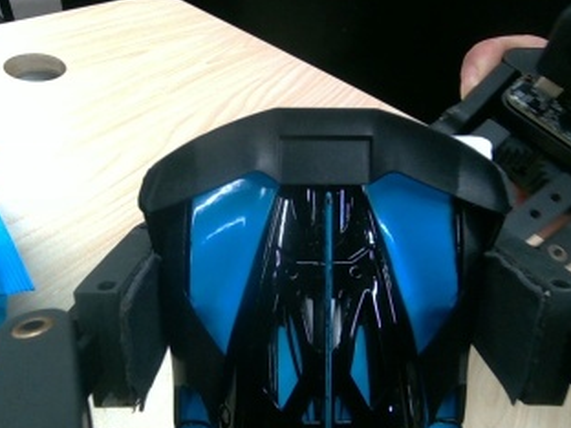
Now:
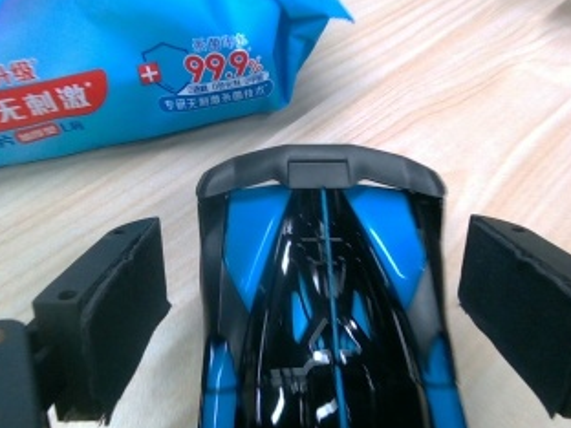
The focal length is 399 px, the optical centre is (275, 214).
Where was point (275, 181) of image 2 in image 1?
moved
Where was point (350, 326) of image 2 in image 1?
moved
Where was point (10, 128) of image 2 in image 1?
out of view
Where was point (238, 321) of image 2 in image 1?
moved
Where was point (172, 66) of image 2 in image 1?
out of view
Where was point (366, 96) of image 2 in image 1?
hidden
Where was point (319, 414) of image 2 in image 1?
out of view
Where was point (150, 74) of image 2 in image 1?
out of view
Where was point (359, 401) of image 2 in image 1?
moved
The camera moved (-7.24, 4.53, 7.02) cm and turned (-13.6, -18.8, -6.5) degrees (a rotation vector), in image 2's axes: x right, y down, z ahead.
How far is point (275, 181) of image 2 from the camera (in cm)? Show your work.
Same point in image 1: it moved, so can't triangulate
Depth ≈ 9.1 cm
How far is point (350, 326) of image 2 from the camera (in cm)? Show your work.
Same point in image 1: it moved, so can't triangulate
Depth ≈ 8.1 cm
